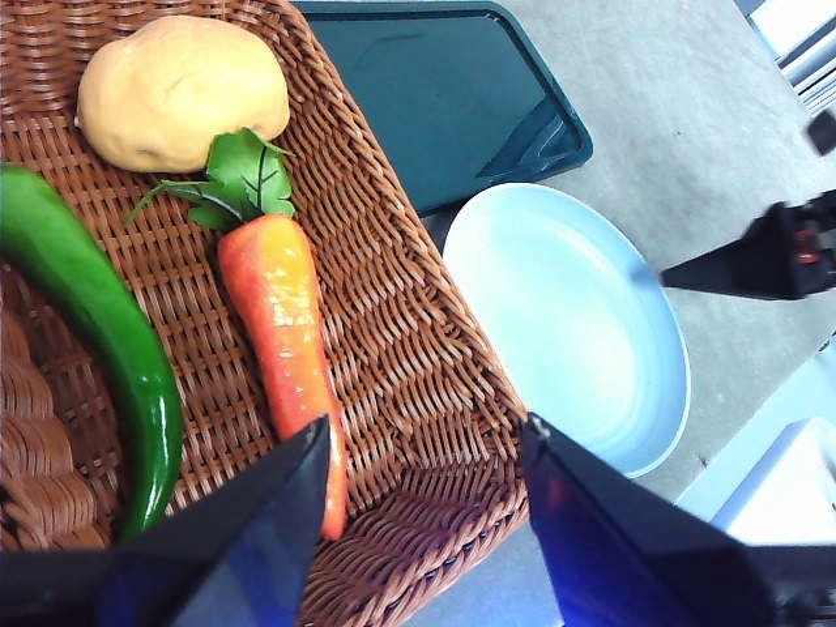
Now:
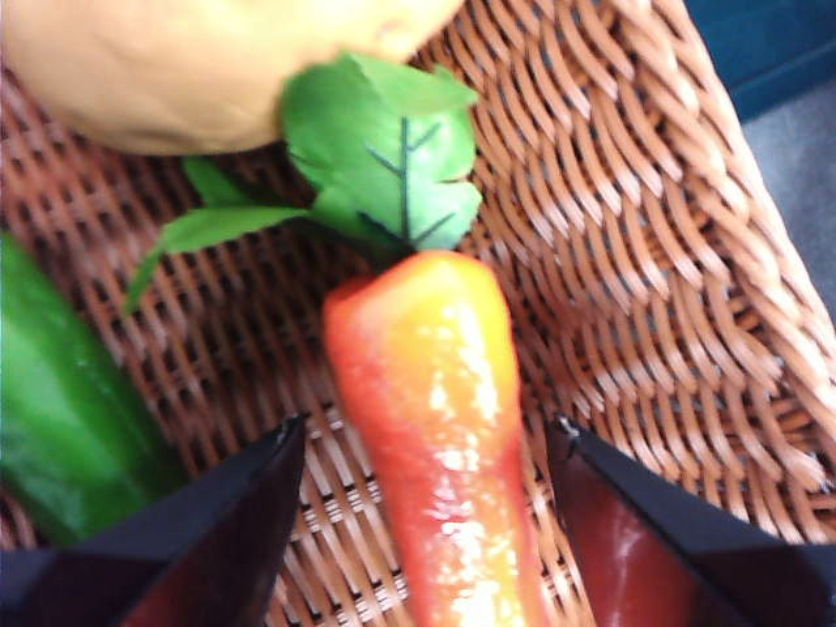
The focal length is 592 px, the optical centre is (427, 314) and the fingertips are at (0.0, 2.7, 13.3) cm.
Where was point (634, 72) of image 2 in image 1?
[358, 160]
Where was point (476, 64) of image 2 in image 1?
[289, 161]
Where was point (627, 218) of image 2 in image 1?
[360, 221]
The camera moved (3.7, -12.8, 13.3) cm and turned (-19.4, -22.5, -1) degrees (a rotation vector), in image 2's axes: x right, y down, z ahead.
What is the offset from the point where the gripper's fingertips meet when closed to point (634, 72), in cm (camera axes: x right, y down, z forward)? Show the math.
Same point in image 1: (358, 160)
Lens distortion: small
Without the rotation = (358, 160) rotated by (19.4, 22.5, 1) degrees = (612, -98)
Parallax in y = -98 - 72 = -170 px
Pixels from centre = -98 - 314 = -412 px
Depth = (focal length · move down - pixels from centre · move ahead) / parallax = (592 · (-12.8) - (-412) · 13.3) / (-170) = (-7577.6 - (-5479.6)) / (-170) = -2098 / (-170) = 12.3 cm
Right of the camera = (x - centre x) · depth / focal length = (634 - 427) · 12.3 / 592 = 4.3 cm
Down from the camera = (y - centre y) · depth / focal length = (72 - 314) · 12.3 / 592 = -5.0 cm
From the fingertips = (right, down, depth) - fingertips = (4.3, -5.0, 12.3) - (0.0, 2.7, 13.3) = (4.3, -7.7, -1.0) cm
Between the fingers? no
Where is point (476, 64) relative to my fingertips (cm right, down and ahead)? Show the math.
Same point in image 1: (289, 161)
Lens distortion: small
Without the rotation = (289, 161) rotated by (19.4, 22.5, 1) degrees = (529, -82)
Parallax in y = -82 - 64 = -146 px
Pixels from centre = -82 - 314 = -396 px
Depth = (focal length · move down - pixels from centre · move ahead) / parallax = (592 · (-12.8) - (-396) · 13.3) / (-146) = (-7577.6 - (-5266.8)) / (-146) = -2310.8 / (-146) = 15.8 cm
Right of the camera = (x - centre x) · depth / focal length = (476 - 427) · 15.8 / 592 = 1.3 cm
Down from the camera = (y - centre y) · depth / focal length = (64 - 314) · 15.8 / 592 = -6.7 cm
From the fingertips = (right, down, depth) - fingertips = (1.3, -6.7, 15.8) - (0.0, 2.7, 13.3) = (1.3, -9.4, 2.5) cm
Between the fingers? no
